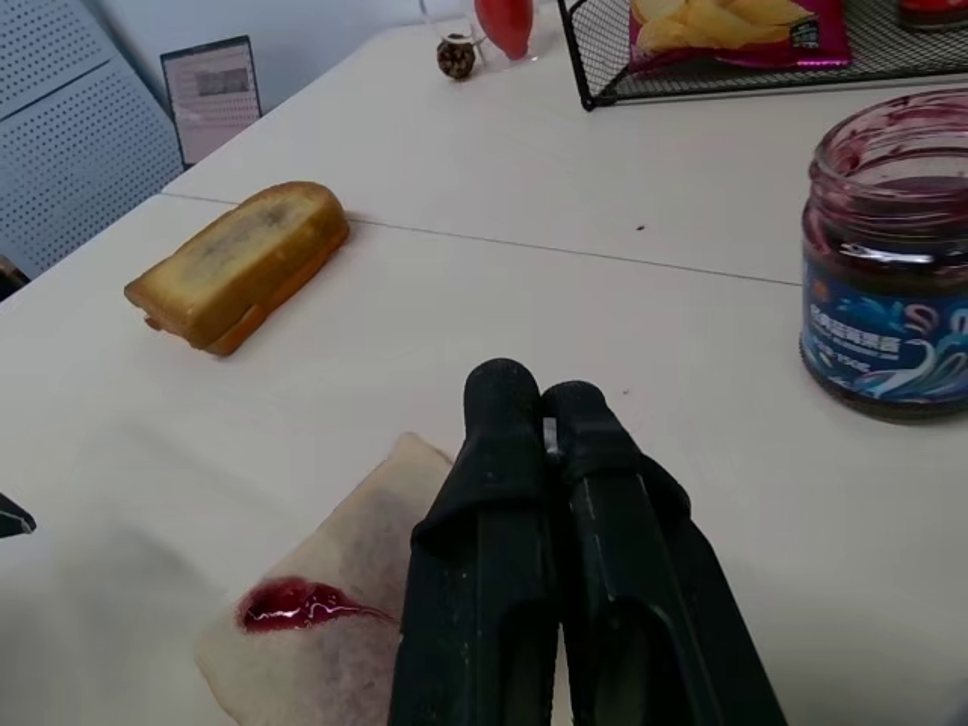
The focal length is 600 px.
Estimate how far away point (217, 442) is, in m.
0.301
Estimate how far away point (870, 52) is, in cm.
34.5
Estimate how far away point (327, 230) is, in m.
0.392
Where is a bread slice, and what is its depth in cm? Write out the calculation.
Location: (247, 263)
Opposite edges: (165, 329), (338, 202)
Span in the image = √((338 - 165)² + (329 - 202)²) = 215 px
Physical span ≈ 13.5 cm
Distance = focal length × physical span / span in the image = 600 × 13.5 / 215 = 37.7 cm
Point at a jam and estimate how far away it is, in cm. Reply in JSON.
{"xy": [885, 215], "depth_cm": 15.2}
